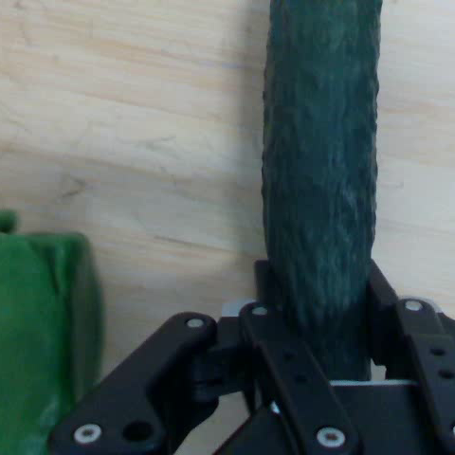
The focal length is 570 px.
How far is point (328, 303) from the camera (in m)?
0.160
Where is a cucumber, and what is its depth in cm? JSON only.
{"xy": [321, 170], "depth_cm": 15.9}
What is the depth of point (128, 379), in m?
0.119
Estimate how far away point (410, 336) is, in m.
0.126
